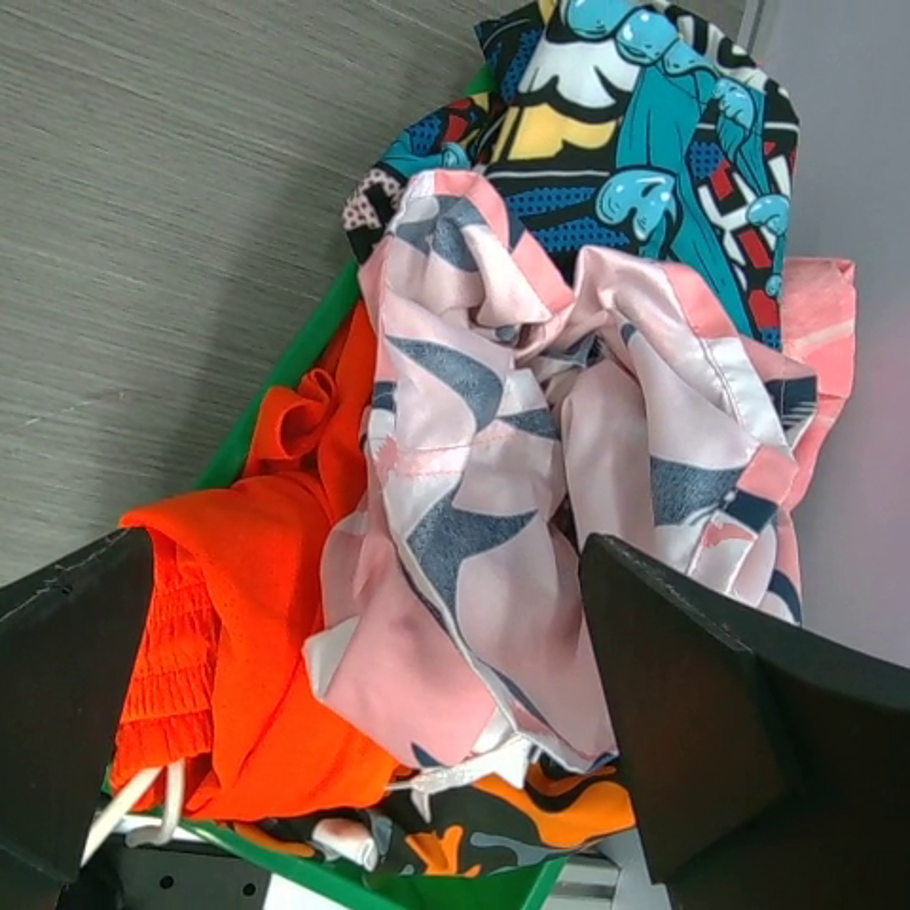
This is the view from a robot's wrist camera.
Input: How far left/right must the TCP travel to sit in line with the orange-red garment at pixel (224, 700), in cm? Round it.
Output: About 5 centimetres left.
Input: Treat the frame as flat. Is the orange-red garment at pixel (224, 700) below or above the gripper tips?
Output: In the frame, the orange-red garment at pixel (224, 700) is below the gripper tips.
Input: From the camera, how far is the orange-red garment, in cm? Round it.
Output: I'd say 25 centimetres.
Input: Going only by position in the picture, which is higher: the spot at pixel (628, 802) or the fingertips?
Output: The fingertips are higher in the picture.
